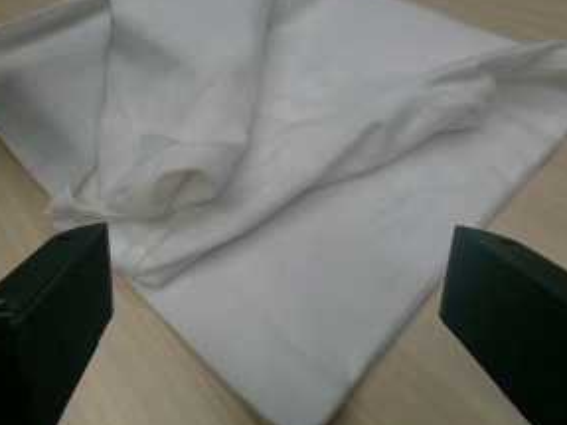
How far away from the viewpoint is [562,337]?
6.8cm

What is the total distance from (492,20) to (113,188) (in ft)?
0.70

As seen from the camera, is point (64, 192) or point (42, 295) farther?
point (64, 192)

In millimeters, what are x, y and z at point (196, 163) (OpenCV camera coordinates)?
(-34, -19, 166)

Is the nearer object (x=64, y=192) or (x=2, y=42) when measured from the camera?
(x=64, y=192)

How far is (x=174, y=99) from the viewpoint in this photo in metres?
0.20

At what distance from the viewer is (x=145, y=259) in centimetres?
17.2

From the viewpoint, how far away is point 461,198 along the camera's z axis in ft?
0.58

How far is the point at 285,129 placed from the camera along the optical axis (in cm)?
19.4

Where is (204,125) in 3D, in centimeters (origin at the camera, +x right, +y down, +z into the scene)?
(-3.5, -3.8, 18.6)

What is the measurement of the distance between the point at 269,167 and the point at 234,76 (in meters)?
0.05

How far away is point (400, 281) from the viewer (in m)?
0.16

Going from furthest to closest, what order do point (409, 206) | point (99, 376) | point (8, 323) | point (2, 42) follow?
point (2, 42), point (409, 206), point (99, 376), point (8, 323)

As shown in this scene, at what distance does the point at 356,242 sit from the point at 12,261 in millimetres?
151

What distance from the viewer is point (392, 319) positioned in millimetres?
152

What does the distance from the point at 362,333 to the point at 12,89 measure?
259 mm

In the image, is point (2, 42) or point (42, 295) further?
point (2, 42)

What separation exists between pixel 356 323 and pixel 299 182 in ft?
0.19

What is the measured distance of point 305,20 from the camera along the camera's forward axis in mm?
259

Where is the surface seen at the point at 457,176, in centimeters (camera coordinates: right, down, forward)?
(7.0, -1.4, 18.3)

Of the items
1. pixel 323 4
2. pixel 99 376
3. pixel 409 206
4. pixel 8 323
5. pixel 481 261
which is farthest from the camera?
pixel 323 4

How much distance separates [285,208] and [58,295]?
0.12 metres

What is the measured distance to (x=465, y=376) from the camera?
140mm
